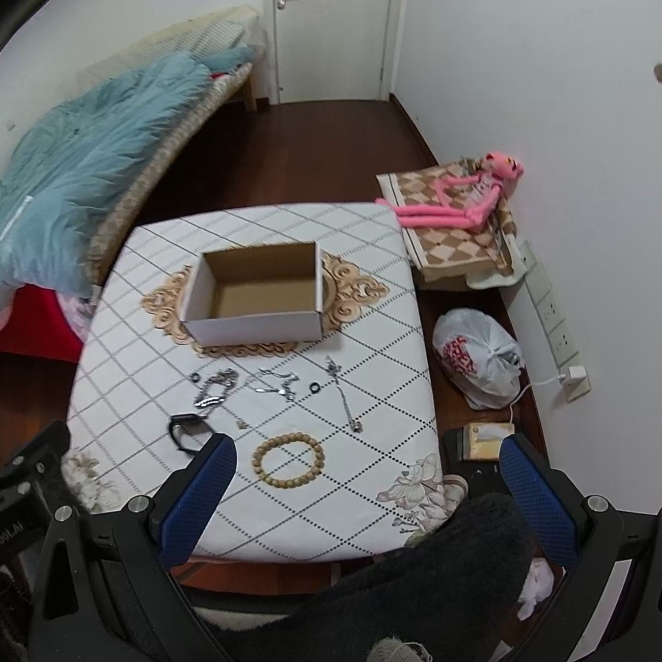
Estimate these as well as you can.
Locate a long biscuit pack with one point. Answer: Long biscuit pack not visible
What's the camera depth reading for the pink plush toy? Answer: 756 millimeters
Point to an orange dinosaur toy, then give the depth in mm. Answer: Not in view
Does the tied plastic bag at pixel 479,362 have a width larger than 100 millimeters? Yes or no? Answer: Yes
